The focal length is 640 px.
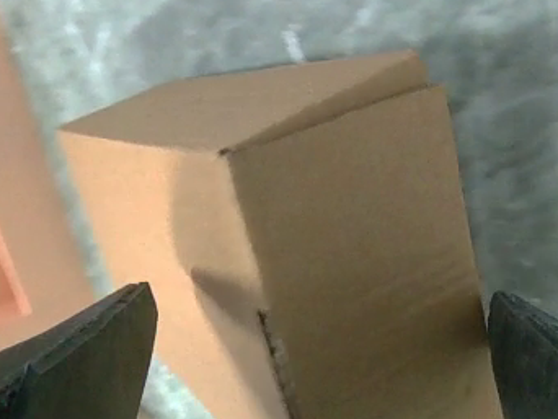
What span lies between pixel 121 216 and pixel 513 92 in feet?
0.426

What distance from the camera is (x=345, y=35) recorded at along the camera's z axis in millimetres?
224

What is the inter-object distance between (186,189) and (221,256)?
0.053 ft

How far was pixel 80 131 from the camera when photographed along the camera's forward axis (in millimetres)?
229

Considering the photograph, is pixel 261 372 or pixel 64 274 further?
pixel 64 274

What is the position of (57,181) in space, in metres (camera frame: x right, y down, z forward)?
(-0.125, -0.016, 0.373)

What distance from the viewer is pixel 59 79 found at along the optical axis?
1.085 feet

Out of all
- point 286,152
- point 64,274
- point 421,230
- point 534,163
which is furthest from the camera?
point 64,274

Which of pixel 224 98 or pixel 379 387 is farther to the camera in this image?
pixel 224 98

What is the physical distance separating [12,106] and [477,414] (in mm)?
291

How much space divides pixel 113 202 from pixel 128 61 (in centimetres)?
10.8

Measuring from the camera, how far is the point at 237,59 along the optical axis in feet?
0.842

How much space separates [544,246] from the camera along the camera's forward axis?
0.210 m

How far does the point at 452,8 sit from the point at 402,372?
11.6cm

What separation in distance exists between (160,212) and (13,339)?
0.236m

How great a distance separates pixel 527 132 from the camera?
7.81 inches

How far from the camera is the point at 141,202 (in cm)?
17.8

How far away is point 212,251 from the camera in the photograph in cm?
14.1

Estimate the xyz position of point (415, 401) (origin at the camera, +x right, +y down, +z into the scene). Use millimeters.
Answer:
(32, 46, 149)

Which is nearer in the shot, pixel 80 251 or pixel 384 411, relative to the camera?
pixel 384 411

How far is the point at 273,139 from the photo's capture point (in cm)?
11.8

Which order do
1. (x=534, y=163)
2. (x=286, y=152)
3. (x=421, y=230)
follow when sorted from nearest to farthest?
(x=286, y=152) < (x=421, y=230) < (x=534, y=163)

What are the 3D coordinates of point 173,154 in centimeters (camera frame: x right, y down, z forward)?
(-2.2, -1.2, 13.7)
